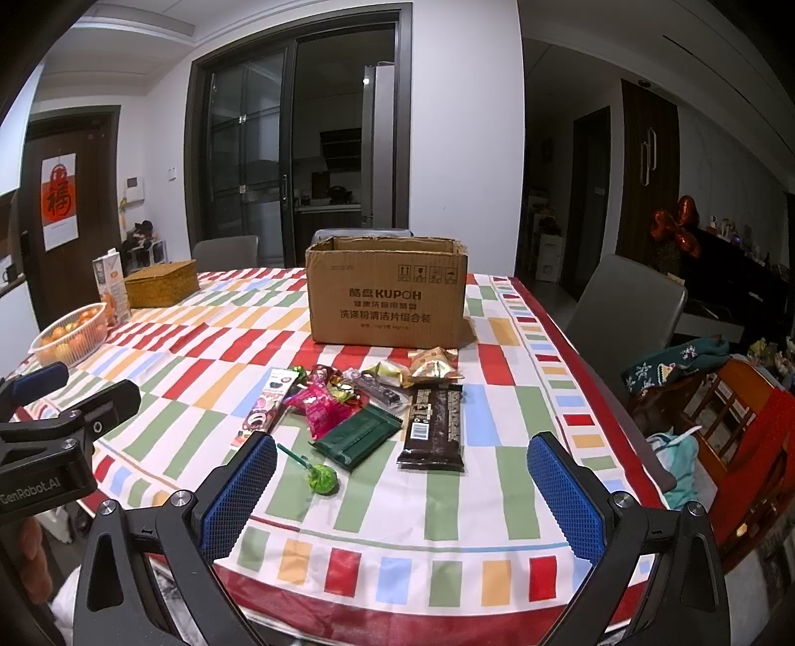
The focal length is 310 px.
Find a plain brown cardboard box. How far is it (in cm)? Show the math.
Pixel: (388, 298)
Endpoints: (307, 287), (465, 291)
Span in pixels = sqrt((465 - 307)**2 + (291 - 287)**2) = 158 px
Real span ~ 23.1 cm
Depth = focal length * real span / span in pixels = 310 * 23.1 / 158 = 45.3 cm
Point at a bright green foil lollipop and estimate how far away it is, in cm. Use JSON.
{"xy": [323, 480], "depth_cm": 23.6}
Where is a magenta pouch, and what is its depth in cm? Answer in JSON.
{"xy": [323, 408], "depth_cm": 31.2}
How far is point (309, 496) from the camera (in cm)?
23.8
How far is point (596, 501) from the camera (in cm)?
6.3
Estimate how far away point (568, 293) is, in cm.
312.2
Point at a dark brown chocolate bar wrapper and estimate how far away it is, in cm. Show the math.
Pixel: (434, 428)
Endpoints: (407, 421), (461, 424)
Span in pixels = sqrt((461 - 407)**2 + (424 - 421)**2) = 54 px
Real span ~ 5.7 cm
Depth = focal length * real span / span in pixels = 310 * 5.7 / 54 = 32.7 cm
